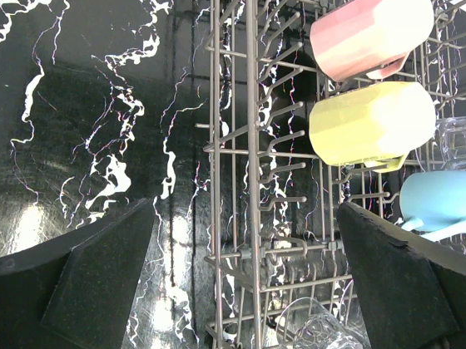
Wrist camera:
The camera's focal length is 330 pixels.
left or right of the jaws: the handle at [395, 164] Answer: Right.
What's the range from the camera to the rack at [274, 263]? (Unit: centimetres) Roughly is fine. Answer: Approx. 40 centimeters.
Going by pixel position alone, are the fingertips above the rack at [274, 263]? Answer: Yes.
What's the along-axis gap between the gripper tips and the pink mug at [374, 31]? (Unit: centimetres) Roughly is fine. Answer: Approx. 24 centimeters.
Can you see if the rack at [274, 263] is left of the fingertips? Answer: No.
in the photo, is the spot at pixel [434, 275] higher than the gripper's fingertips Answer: No.
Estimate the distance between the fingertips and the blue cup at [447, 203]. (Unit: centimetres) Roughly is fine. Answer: Approx. 33 centimeters.
